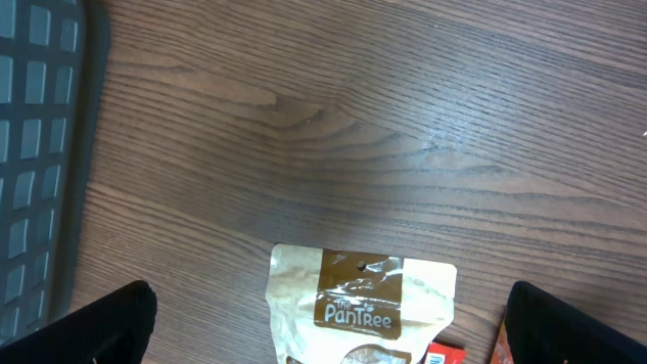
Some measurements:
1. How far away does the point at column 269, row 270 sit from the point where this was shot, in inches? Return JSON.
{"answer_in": 11.6}
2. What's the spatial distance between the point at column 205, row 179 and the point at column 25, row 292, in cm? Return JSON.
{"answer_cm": 15.8}
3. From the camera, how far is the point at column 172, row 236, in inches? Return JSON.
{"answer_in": 11.9}
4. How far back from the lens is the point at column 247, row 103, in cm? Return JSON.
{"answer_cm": 27.2}
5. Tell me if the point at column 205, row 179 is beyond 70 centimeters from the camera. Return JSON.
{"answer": false}
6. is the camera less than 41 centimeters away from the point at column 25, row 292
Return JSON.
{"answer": true}
